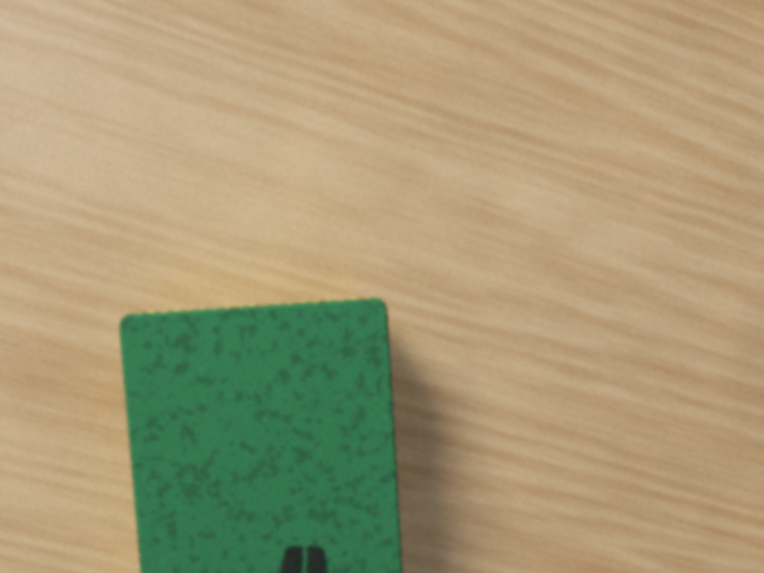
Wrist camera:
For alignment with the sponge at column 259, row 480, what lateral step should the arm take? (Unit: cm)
About 1.3 cm to the left, I think.
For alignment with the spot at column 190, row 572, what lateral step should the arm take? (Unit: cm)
About 3.2 cm to the left, I think.
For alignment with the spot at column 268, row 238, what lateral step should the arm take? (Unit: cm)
About 1.2 cm to the left, I think.
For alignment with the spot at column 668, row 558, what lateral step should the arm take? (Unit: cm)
About 12.9 cm to the right, I think.
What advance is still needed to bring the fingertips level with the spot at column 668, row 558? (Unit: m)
Still 0.049 m.
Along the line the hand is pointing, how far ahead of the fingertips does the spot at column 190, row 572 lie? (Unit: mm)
Looks like 7 mm.
